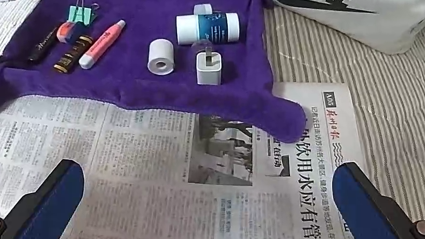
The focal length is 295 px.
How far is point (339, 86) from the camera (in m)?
0.319
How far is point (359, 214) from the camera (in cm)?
8.3
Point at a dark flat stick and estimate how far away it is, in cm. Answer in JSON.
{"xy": [44, 46], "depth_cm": 36.0}
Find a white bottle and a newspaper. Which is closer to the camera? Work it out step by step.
White bottle: pixel (208, 29), depth ≈ 34.5 cm
Newspaper: pixel (155, 232), depth ≈ 22.7 cm
Comparison: 22.7 < 34.5
Closer to the camera: newspaper
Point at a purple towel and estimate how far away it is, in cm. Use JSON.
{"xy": [136, 84], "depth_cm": 29.0}
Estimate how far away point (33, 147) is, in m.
0.280
